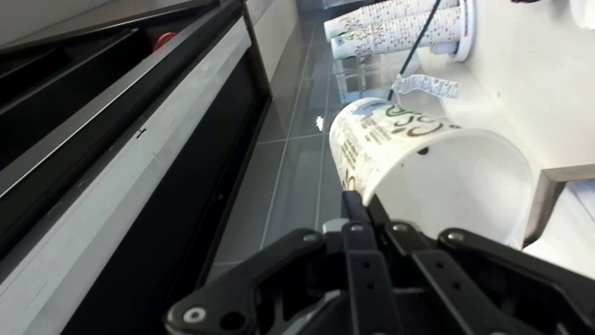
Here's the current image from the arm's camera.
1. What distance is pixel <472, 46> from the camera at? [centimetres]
100.1 centimetres
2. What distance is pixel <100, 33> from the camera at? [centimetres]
122.3 centimetres
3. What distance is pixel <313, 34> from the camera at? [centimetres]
214.5 centimetres
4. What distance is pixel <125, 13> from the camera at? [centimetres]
125.3 centimetres
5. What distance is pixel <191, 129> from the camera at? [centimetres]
69.7 centimetres
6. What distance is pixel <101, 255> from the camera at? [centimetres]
41.5 centimetres
